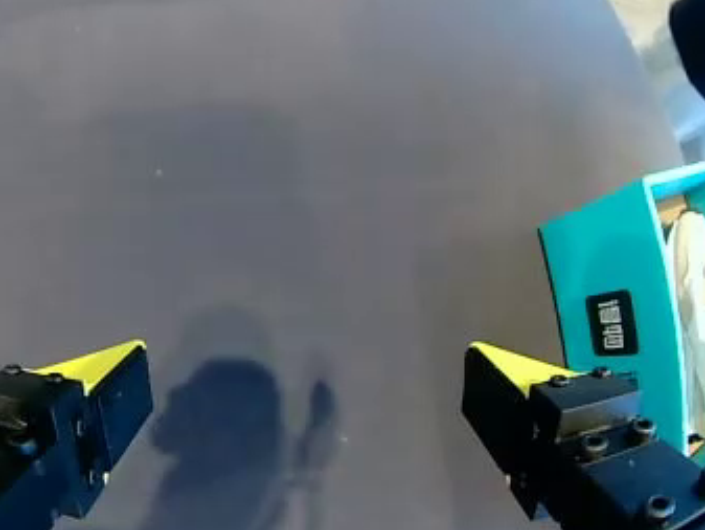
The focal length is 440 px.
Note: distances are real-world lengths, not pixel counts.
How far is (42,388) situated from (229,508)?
295 mm

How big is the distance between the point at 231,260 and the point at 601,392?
29.4 cm

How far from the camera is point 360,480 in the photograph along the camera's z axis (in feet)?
1.08

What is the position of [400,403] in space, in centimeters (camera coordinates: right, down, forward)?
(4.0, 11.4, 34.9)

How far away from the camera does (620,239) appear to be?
312mm

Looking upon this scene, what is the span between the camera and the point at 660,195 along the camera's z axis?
383 mm

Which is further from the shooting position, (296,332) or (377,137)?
(377,137)

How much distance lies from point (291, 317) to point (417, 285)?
0.352ft

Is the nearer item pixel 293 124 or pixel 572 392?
pixel 572 392

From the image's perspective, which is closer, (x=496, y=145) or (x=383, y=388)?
(x=383, y=388)

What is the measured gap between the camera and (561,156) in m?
0.44

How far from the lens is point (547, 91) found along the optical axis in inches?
17.67

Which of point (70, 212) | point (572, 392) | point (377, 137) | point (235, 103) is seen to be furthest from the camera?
point (377, 137)

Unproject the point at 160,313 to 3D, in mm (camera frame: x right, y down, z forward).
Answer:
(-144, 40, 311)

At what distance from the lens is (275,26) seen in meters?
0.37

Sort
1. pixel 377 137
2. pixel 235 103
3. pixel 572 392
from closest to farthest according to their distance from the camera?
pixel 572 392, pixel 235 103, pixel 377 137

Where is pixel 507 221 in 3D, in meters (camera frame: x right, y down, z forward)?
(0.148, -0.038, 0.402)

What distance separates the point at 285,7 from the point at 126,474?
1.469ft

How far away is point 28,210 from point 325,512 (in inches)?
13.59

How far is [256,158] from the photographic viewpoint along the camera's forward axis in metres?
0.35

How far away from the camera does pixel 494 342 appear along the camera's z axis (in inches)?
14.90

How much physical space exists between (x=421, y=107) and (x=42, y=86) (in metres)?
0.36

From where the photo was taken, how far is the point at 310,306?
342 mm
